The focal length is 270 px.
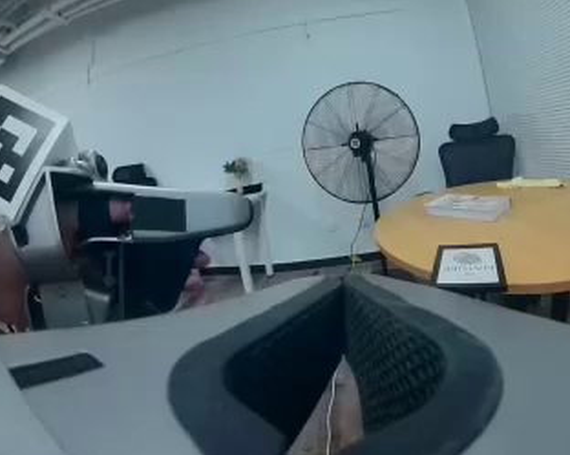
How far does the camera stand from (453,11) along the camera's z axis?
1.53m

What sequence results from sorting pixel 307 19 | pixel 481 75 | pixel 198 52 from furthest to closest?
1. pixel 198 52
2. pixel 307 19
3. pixel 481 75

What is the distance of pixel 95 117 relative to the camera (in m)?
2.71

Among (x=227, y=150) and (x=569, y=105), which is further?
(x=227, y=150)

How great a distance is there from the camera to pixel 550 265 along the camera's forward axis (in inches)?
16.85

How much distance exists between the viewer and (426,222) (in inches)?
34.62

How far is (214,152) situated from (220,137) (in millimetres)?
140

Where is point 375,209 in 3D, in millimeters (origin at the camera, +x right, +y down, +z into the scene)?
(600, -105, 1807)

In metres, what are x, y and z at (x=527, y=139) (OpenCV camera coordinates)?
(1.459, -0.440, 1.217)

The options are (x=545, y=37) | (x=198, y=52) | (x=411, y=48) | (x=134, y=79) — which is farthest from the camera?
(x=134, y=79)

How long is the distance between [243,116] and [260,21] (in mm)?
887

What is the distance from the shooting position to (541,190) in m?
0.82

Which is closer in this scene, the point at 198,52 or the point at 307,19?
the point at 307,19

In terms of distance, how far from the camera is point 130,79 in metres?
2.49

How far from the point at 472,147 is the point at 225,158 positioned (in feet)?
6.56

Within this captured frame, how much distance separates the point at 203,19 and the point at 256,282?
244.5cm

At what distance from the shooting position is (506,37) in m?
1.06

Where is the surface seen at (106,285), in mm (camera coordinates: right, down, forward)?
(-124, 46, 193)

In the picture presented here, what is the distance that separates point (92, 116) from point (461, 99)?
372.6 cm

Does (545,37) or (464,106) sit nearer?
(545,37)

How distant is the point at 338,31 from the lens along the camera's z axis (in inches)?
73.92

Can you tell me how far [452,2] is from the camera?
4.972 ft

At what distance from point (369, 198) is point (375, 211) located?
0.10 m
